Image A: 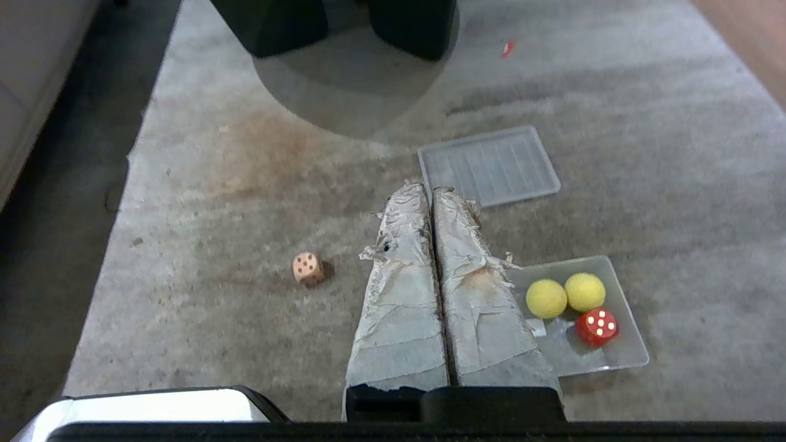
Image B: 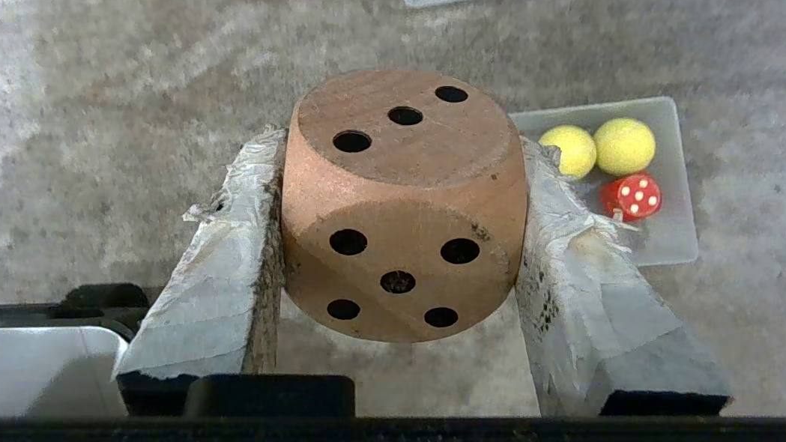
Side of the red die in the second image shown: right.
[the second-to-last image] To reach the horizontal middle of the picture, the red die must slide left.
